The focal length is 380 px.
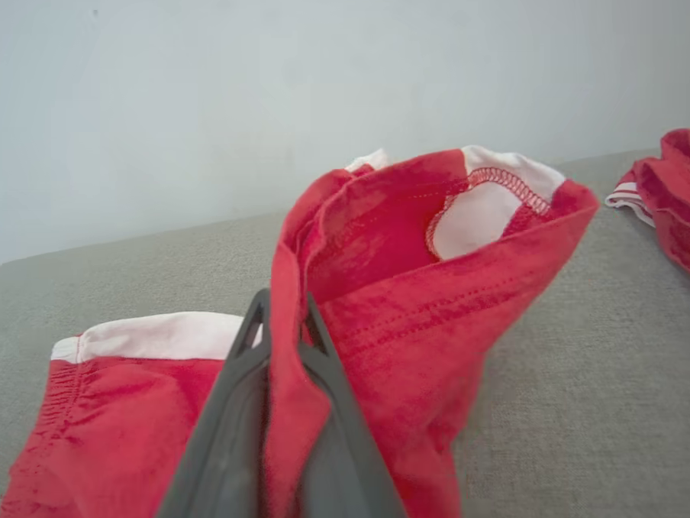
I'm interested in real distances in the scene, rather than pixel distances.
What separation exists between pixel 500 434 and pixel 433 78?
1.292ft

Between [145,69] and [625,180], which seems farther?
[145,69]

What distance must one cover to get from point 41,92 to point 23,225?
1.010ft

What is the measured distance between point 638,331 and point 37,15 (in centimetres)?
68.4

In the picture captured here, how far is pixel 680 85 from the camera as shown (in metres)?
0.427

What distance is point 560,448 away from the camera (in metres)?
0.162

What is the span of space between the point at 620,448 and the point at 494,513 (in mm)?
57

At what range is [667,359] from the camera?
18.2cm

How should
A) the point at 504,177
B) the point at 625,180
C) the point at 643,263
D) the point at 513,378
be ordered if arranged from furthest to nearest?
the point at 625,180 → the point at 643,263 → the point at 513,378 → the point at 504,177

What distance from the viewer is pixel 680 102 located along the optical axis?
437 millimetres

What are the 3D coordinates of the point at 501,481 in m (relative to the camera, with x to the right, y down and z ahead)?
(0.061, 0.088, 0.156)

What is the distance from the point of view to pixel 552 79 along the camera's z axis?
1.425ft

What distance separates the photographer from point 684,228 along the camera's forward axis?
210 mm

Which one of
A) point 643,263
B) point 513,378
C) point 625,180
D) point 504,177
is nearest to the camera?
point 504,177

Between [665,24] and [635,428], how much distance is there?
16.74 inches

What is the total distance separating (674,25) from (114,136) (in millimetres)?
680

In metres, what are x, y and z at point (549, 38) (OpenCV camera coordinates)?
(0.209, -0.227, 0.411)

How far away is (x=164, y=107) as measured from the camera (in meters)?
0.490

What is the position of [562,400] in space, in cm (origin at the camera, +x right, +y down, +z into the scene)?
(9.4, 6.2, 17.6)

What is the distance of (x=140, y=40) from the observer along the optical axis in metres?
0.440

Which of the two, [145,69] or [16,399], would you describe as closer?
[16,399]

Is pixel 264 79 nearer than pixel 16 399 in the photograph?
No

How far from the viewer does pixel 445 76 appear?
0.442 metres
